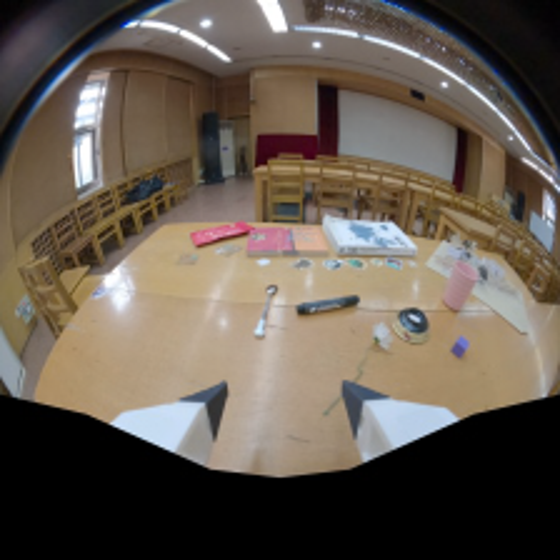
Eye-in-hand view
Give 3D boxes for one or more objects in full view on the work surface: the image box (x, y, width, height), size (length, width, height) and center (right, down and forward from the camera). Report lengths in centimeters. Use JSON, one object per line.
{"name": "white artificial flower", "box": [372, 322, 20, 28], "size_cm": [4.0, 2.3, 3.3], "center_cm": [17.9, 10.5, 34.8]}
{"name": "black marker", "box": [298, 295, 62, 20], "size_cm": [13.1, 1.8, 2.0], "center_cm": [10.0, 5.3, 43.0]}

